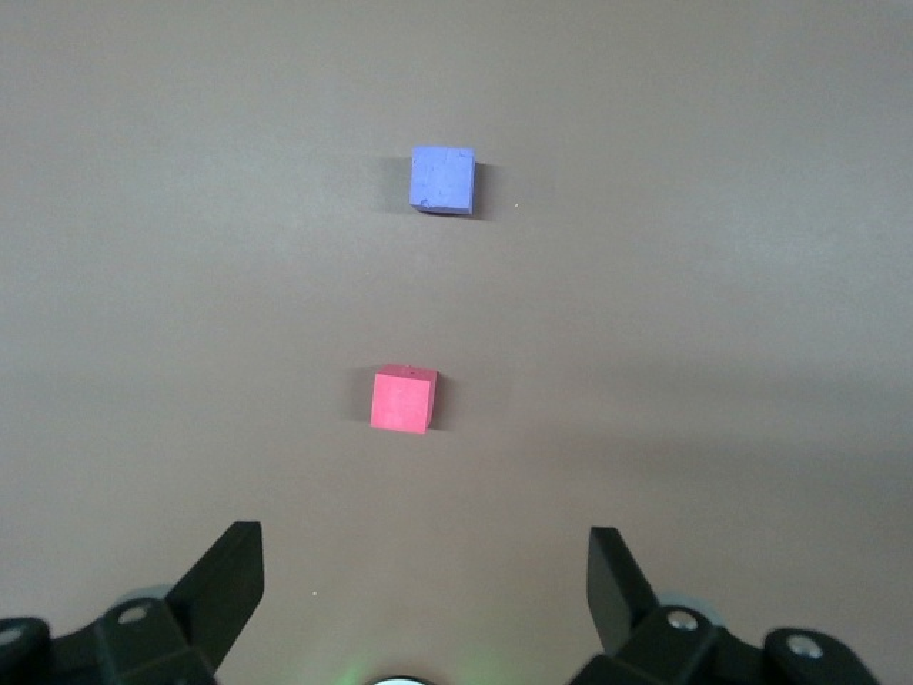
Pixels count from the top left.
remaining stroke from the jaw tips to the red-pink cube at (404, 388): 42 cm
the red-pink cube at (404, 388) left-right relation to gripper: left
